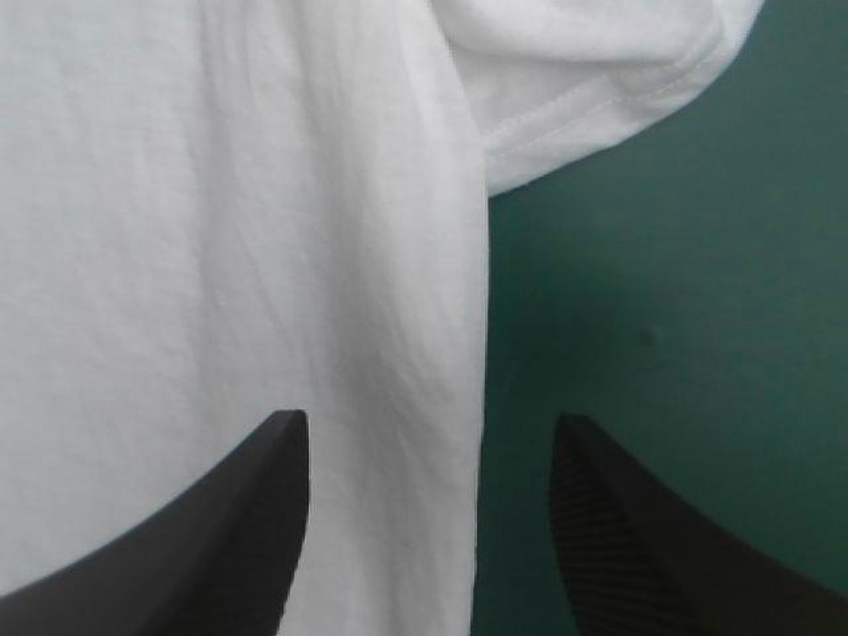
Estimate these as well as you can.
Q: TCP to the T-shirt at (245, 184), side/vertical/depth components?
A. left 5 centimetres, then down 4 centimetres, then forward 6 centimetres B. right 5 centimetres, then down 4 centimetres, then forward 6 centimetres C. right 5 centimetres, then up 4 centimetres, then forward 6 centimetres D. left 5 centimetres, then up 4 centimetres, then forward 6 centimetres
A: D
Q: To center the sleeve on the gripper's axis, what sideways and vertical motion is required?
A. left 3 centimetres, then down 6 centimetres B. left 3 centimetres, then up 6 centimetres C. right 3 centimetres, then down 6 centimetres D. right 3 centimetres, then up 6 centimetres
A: D
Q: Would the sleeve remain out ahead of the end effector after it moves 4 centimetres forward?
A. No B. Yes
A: B
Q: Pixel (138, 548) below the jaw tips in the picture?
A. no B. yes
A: B
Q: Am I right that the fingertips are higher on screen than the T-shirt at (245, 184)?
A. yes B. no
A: B
